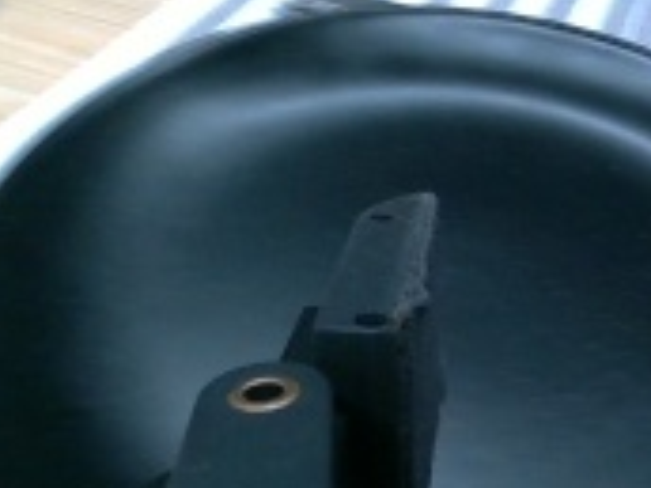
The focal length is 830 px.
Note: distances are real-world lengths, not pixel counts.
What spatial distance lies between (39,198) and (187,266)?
0.036 m

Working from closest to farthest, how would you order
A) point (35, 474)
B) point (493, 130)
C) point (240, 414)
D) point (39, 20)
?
point (240, 414)
point (35, 474)
point (493, 130)
point (39, 20)

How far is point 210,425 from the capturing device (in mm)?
69

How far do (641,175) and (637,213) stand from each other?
0.015 metres

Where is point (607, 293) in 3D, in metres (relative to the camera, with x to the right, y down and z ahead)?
(0.069, 0.012, 0.193)

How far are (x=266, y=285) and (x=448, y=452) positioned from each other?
0.062 metres

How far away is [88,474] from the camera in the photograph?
0.161 meters

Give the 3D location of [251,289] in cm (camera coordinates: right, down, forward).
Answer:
(-1.6, 1.1, 20.2)

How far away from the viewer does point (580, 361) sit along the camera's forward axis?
0.179m

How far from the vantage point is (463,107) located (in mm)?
246

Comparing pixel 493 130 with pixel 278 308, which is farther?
pixel 493 130

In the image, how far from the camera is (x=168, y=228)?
0.701 ft

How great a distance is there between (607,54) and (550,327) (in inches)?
3.75

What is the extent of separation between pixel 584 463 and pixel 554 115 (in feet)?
0.378

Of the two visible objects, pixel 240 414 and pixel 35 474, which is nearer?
pixel 240 414

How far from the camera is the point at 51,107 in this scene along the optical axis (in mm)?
271

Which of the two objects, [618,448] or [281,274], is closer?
[618,448]

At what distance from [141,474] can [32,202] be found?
0.237 ft

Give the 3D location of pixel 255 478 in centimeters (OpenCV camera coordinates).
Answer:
(-0.5, 1.7, 6.3)

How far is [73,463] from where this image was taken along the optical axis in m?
0.162

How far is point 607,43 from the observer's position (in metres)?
0.236

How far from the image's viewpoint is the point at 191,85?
0.779ft

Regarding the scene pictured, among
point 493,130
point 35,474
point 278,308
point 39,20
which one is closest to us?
point 35,474
